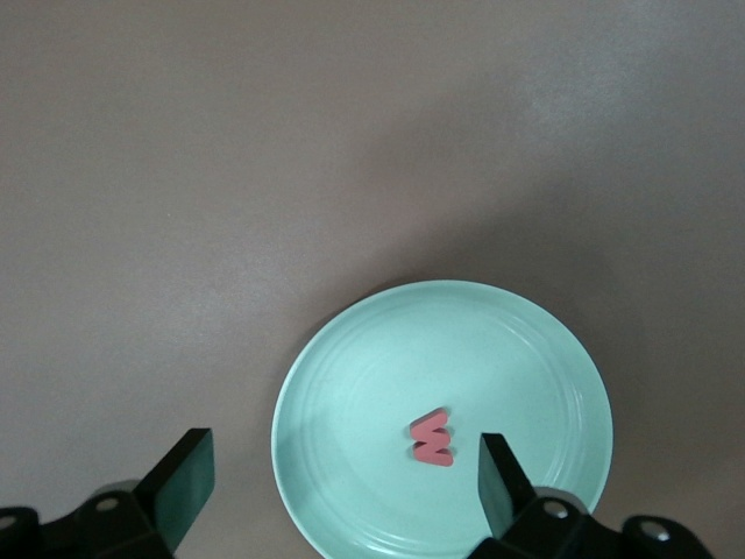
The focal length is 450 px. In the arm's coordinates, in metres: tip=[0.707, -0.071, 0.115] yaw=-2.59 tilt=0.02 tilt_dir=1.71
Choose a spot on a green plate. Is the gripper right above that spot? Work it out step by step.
Green plate: at (349, 384)
Going straight down, the gripper lands at: (360, 366)
Offset right in the image ≈ -0.007 m
Offset up in the image ≈ -0.012 m
Image right, in the arm's axes = (cos(yaw), sin(yaw)) = (cos(-2.59), sin(-2.59)) = (-0.852, -0.524)
Image up, in the arm's axes = (-sin(yaw), cos(yaw)) = (0.524, -0.852)
Move = offset right · image right + offset up · image up = -0.007 · (-0.852, -0.524) + (-0.012) · (0.524, -0.852) = (0.000, 0.014) m
Goal = tip + move = (0.707, -0.071) + (0.000, 0.014) = (0.707, -0.057) m
Length of the move = √(0.000² + 0.014²) = 0.014 m
Lined up (within 0.02 m)? 0.014 < 0.02, so yes
